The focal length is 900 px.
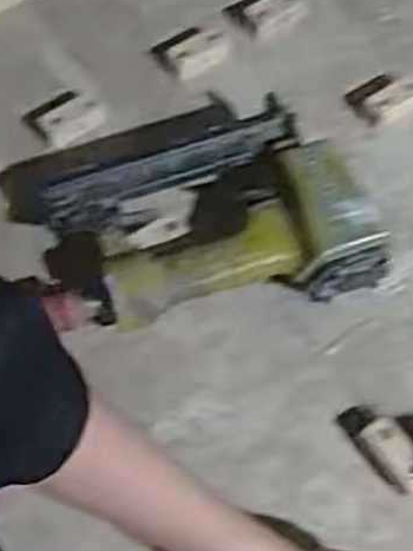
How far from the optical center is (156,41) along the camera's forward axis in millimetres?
773

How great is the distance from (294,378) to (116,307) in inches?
5.29

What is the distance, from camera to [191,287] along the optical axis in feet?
2.06

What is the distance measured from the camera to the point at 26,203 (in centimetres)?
71.1

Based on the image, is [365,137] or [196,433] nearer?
[196,433]

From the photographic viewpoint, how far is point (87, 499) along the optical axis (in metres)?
0.46

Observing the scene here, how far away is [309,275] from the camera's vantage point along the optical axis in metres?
0.62

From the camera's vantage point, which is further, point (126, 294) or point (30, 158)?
point (30, 158)

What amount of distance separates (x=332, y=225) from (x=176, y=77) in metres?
0.21

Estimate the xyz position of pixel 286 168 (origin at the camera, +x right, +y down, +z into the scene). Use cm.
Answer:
(5.7, -7.7, 65.1)

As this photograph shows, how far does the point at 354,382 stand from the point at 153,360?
0.14 meters

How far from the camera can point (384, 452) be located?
0.59m

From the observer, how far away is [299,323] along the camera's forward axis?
65.0 cm

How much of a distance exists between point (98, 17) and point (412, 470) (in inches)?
18.04

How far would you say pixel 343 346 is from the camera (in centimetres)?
64.4

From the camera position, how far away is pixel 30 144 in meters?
0.72

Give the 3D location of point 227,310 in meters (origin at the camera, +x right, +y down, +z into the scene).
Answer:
(0.015, 0.026, 0.647)

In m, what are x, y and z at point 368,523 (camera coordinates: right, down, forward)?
(0.105, 0.161, 0.583)

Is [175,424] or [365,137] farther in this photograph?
[365,137]

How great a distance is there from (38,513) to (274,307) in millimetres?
218

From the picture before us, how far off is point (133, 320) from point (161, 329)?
0.098ft
